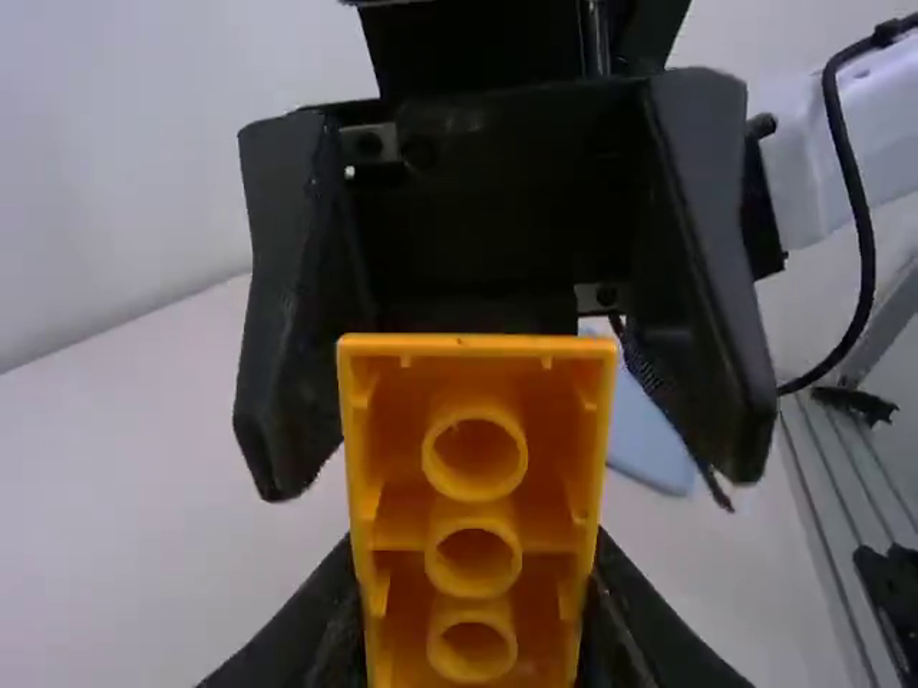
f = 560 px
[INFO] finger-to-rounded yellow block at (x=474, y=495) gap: 28 mm
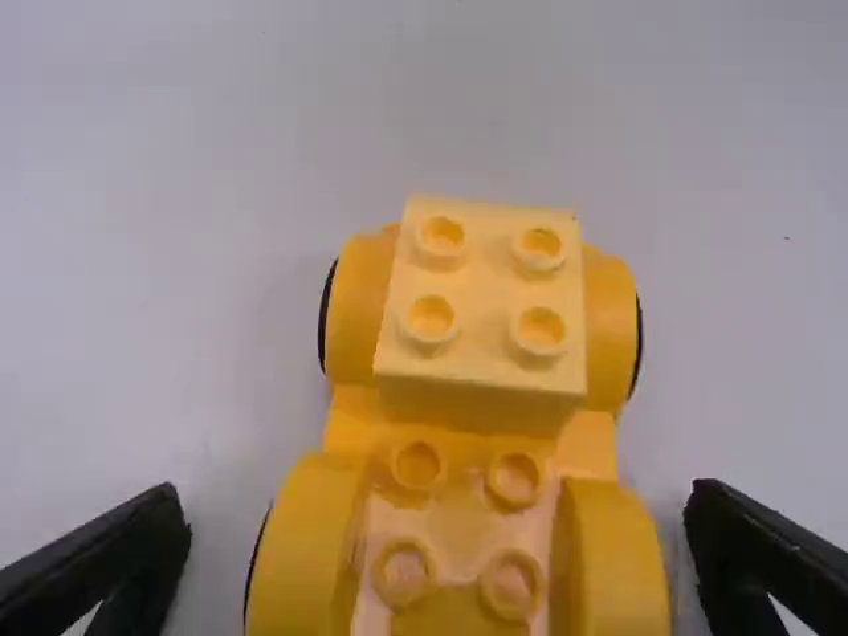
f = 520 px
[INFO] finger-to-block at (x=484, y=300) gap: 41 mm
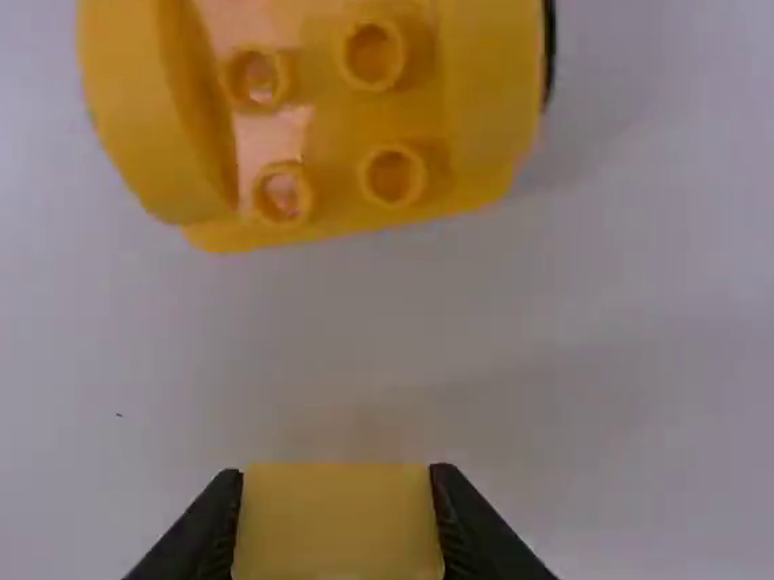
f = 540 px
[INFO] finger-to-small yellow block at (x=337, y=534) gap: 15 mm
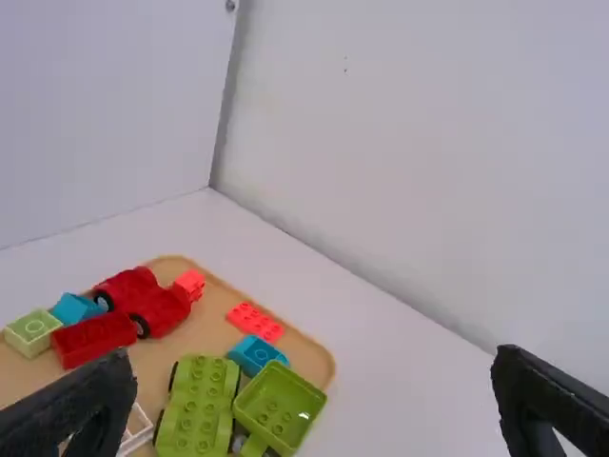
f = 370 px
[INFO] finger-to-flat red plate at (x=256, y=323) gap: 356 mm
